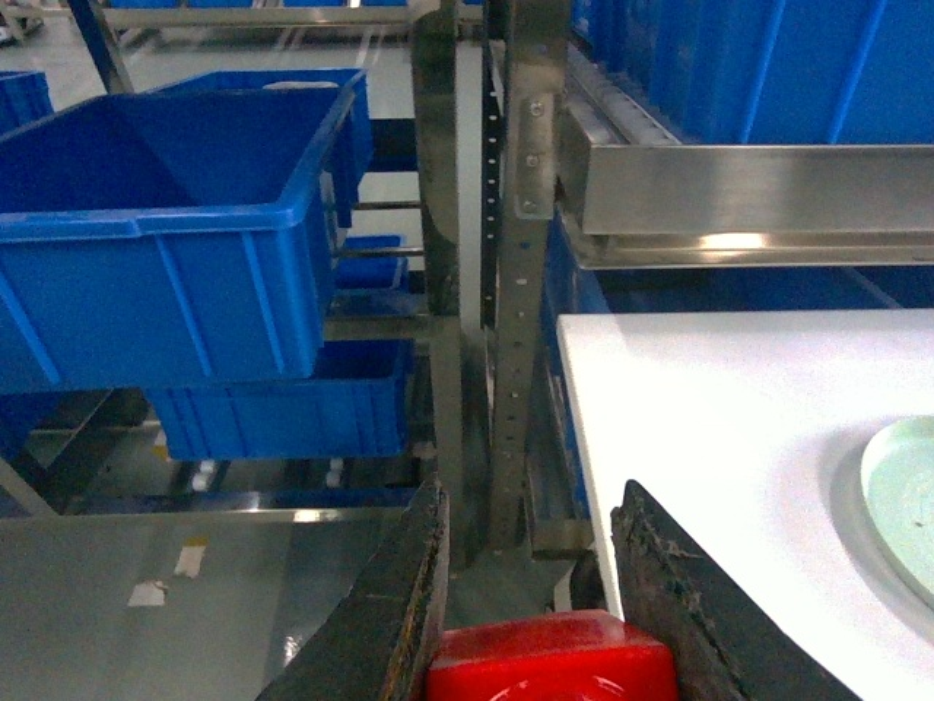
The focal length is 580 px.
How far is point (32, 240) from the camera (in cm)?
42.3
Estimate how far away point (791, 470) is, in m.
0.44
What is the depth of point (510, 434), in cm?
88.1
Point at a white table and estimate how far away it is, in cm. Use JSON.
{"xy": [730, 424], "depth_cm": 47.6}
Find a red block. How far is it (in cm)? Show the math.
Position in the image: (553, 662)
Edges: (435, 654), (672, 654)
Apparent span = 672 - 435 = 237 px
Real span ≈ 3.1 cm
Depth = focal length × real span / apparent span = 580 × 3.1 / 237 = 7.6 cm
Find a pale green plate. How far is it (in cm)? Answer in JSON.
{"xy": [905, 504], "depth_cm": 41.3}
